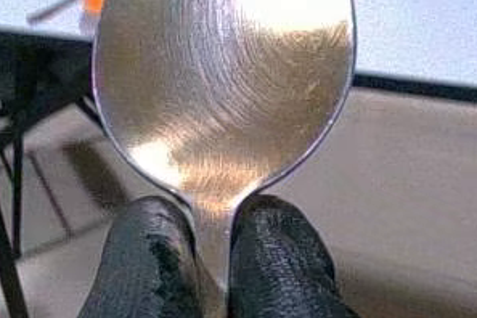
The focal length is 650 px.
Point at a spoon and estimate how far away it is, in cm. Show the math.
Location: (225, 26)
Opposite edges: (94, 55), (310, 149)
Size in the image = sqrt((310 - 94)**2 + (149 - 55)**2) = 236 px
True size ~ 4.3 cm
Depth = focal length * true size / size in the image = 650 * 4.3 / 236 = 11.8 cm
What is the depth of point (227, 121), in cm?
11.0
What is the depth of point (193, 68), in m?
0.114
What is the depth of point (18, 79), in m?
0.987
